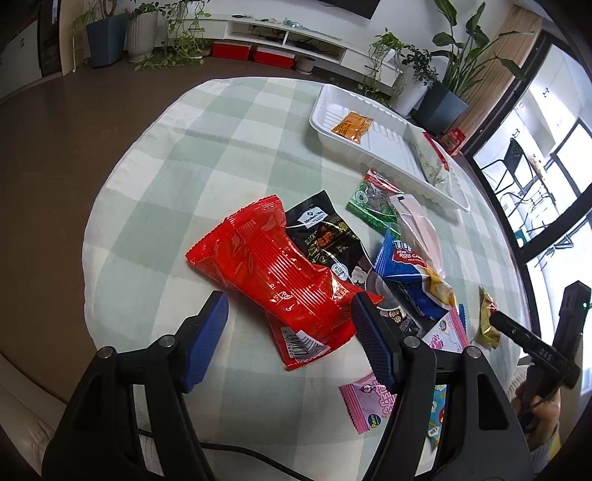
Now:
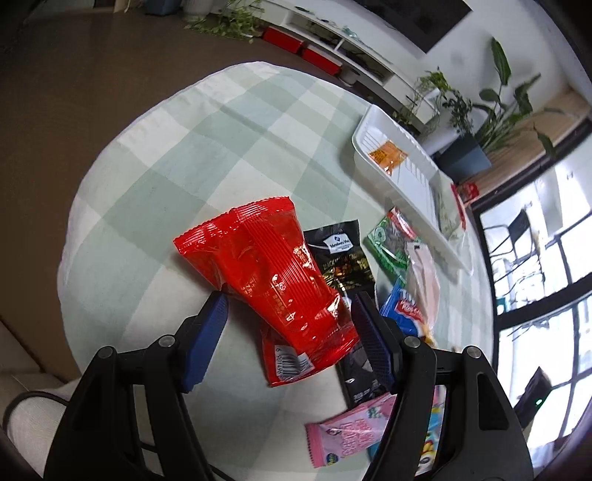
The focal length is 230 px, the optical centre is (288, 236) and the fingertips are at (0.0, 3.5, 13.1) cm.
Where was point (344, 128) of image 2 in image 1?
[303, 114]
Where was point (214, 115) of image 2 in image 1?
[181, 141]
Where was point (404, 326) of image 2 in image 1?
[405, 274]
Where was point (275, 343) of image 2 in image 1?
[280, 326]
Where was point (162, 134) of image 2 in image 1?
[142, 170]
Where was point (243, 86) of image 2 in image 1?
[200, 107]
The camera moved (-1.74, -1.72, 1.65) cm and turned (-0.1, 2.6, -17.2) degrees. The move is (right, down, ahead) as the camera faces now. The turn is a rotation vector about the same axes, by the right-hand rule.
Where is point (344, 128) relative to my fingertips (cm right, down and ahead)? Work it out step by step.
Same point in image 1: (303, 114)
Lens distortion: noticeable, but triangulation still works here
Without the rotation = (303, 114) rotated by (0.1, -2.6, 17.2) degrees = (328, 122)
Disparity in x = 328 − 344 = -16 px
Pixels from centre = 328 − 288 = 40 px
Depth = (focal length × move right − pixels from centre × move ahead) ÷ disparity = (230 × (-1.74) − 40 × 1.65) ÷ (-16) = (-400.2 − 66) ÷ (-16) = -466.2 ÷ (-16) = 29.1 cm
Right of the camera ≈ 7.8 cm
Down from the camera ≈ -15.2 cm
Offset = (right, down, depth) − fingertips = (7.8, -15.2, 29.1) − (0.0, 3.5, 13.1) = (7.8, -18.7, 16.0) cm
Between the fingers? no
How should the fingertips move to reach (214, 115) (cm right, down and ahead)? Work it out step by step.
Same point in image 1: (181, 141)
Lens distortion: too large to triangulate
Estimated depth ≈ 19.0 cm
Right of the camera ≈ -7.1 cm
Down from the camera ≈ -11.5 cm
Offset = (right, down, depth) − fingertips = (-7.1, -11.5, 19.0) − (0.0, 3.5, 13.1) = (-7.1, -15.0, 5.9) cm
Between the fingers? no
